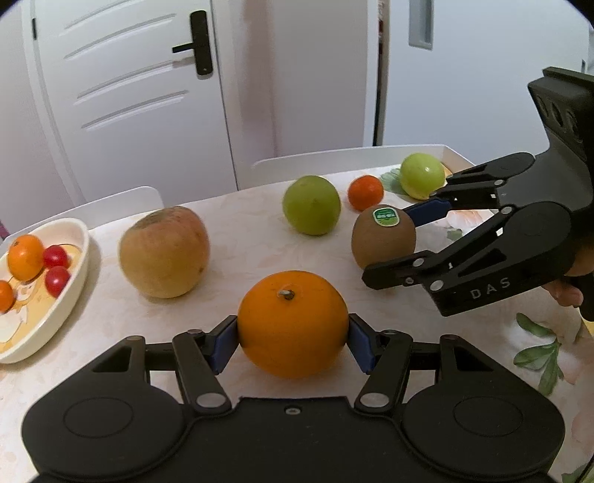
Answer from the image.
### Suppose a depth sensor read the brown kiwi as exactly as far away as the large orange at (291, 317), and the reading for the large orange at (291, 317) was accurate. Was the reading for the brown kiwi too low or too high?
too low

### In pixel coordinates with the origin at the top-left and y increasing downward, which has the smaller y value: the brown kiwi or the large orange at (291, 317)?
the brown kiwi

